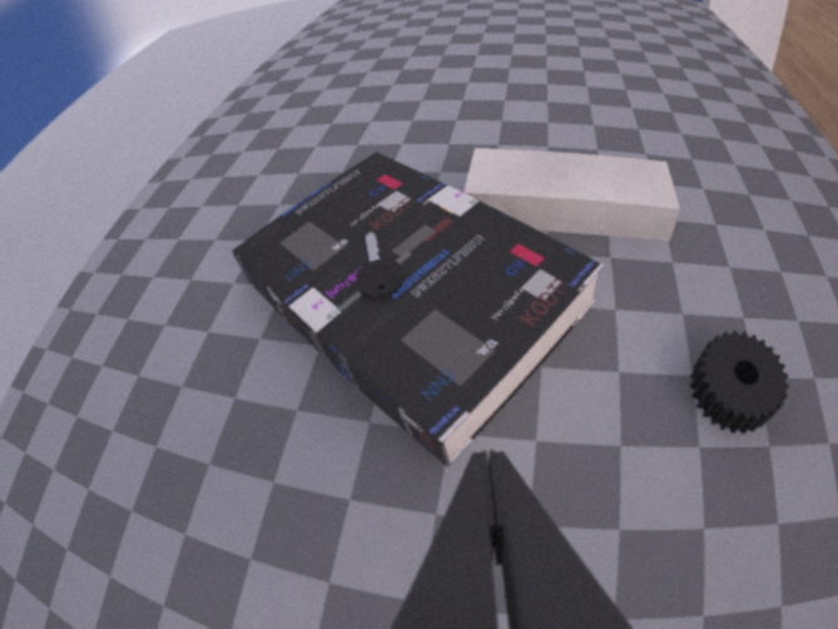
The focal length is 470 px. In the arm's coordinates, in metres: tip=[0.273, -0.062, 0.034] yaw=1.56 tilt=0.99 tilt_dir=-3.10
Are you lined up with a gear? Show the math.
Gear: at (732, 395)
Going straight down, the gripper lands at: (490, 516)
Error right in the picture ≈ 0.128 m
Error up in the picture ≈ 0.040 m
Picture right, in the arm's axes = (cos(yaw), sin(yaw)) = (cos(1.56), sin(1.56)) = (0.011, 1.000)
Picture up, in the arm's axes = (-sin(yaw), cos(yaw)) = (-1.000, 0.011)
Move = error right × picture right + error up × picture up = 0.128 × (0.011, 1.000) + 0.040 × (-1.000, 0.011) = (-0.039, 0.128) m
Target = tip + move = (0.273, -0.062) + (-0.039, 0.128) = (0.234, 0.066) m
Distance to move = √((-0.039)² + 0.128²) = 0.134 m
Lined up (within 0.02 m)? 0.134 ≥ 0.02, so no
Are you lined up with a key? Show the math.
Key: at (378, 273)
Going straight down, the gripper lands at: (490, 516)
Error right in the picture ≈ -0.053 m
Error up in the picture ≈ 0.124 m
Picture right, in the arm's axes = (cos(yaw), sin(yaw)) = (cos(1.56), sin(1.56)) = (0.011, 1.000)
Picture up, in the arm's axes = (-sin(yaw), cos(yaw)) = (-1.000, 0.011)
Move = error right × picture right + error up × picture up = -0.053 × (0.011, 1.000) + 0.124 × (-1.000, 0.011) = (-0.125, -0.052) m
Target = tip + move = (0.273, -0.062) + (-0.125, -0.052) = (0.148, -0.114) m
Distance to move = √((-0.125)² + (-0.052)²) = 0.135 m
Lined up (within 0.02 m)? 0.135 ≥ 0.02, so no
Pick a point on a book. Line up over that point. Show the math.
Book: at (442, 302)
Going straight down, the gripper lands at: (490, 516)
Error right in the picture ≈ -0.018 m
Error up in the picture ≈ 0.104 m
Picture right, in the arm's axes = (cos(yaw), sin(yaw)) = (cos(1.56), sin(1.56)) = (0.011, 1.000)
Picture up, in the arm's axes = (-sin(yaw), cos(yaw)) = (-1.000, 0.011)
Move = error right × picture right + error up × picture up = -0.018 × (0.011, 1.000) + 0.104 × (-1.000, 0.011) = (-0.104, -0.017) m
Target = tip + move = (0.273, -0.062) + (-0.104, -0.017) = (0.169, -0.079) m
Distance to move = √((-0.104)² + (-0.017)²) = 0.105 m
Lined up already (within 0.02 m)? 0.105 ≥ 0.02, so no
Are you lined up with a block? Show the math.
Block: at (576, 192)
Going straight down, the gripper lands at: (490, 516)
Error right in the picture ≈ 0.070 m
Error up in the picture ≈ 0.190 m
Picture right, in the arm's axes = (cos(yaw), sin(yaw)) = (cos(1.56), sin(1.56)) = (0.011, 1.000)
Picture up, in the arm's axes = (-sin(yaw), cos(yaw)) = (-1.000, 0.011)
Move = error right × picture right + error up × picture up = 0.070 × (0.011, 1.000) + 0.190 × (-1.000, 0.011) = (-0.189, 0.072) m
Target = tip + move = (0.273, -0.062) + (-0.189, 0.072) = (0.084, 0.010) m
Distance to move = √((-0.189)² + 0.072²) = 0.202 m
Lined up (within 0.02 m)? 0.202 ≥ 0.02, so no
